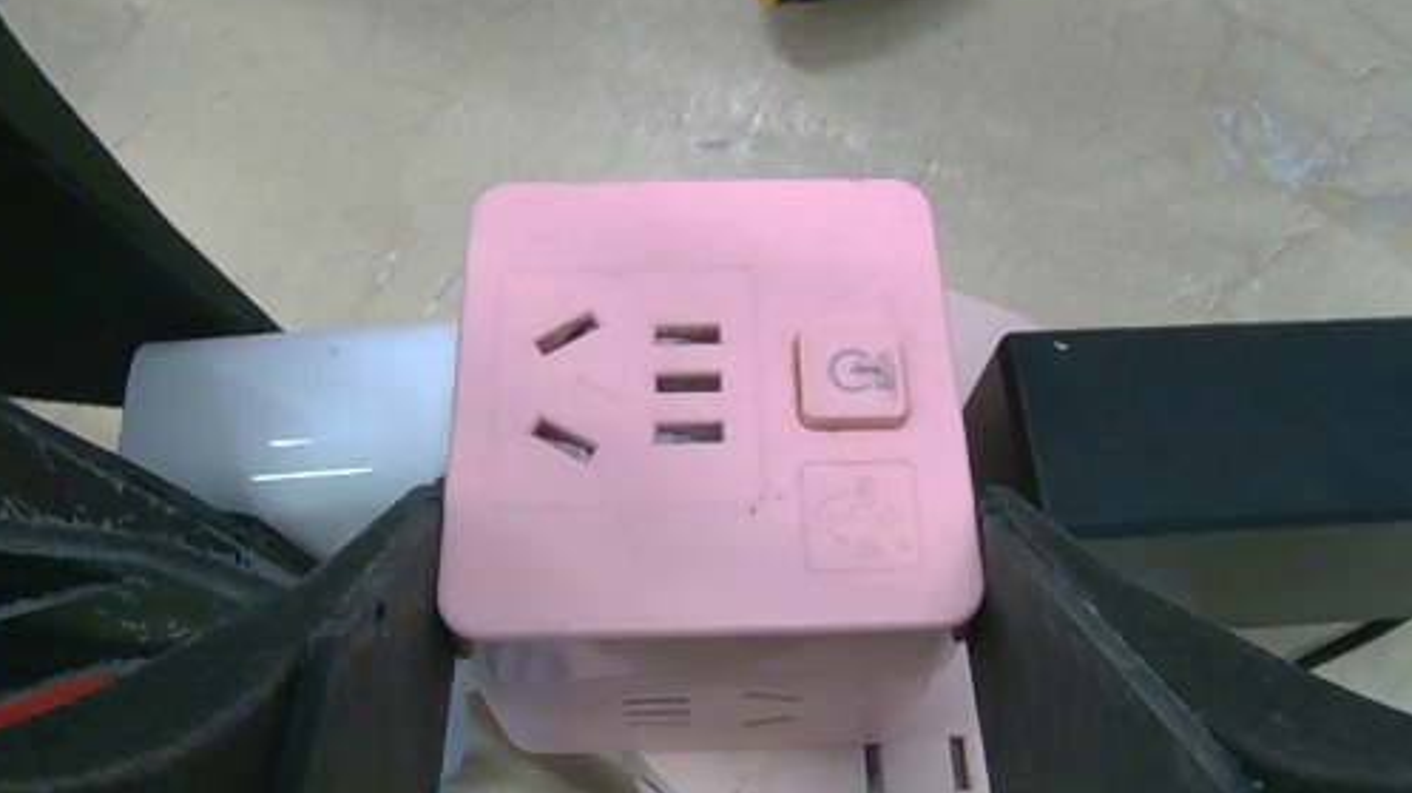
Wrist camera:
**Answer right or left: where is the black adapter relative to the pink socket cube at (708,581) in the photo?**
right

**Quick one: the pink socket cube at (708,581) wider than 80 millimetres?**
no

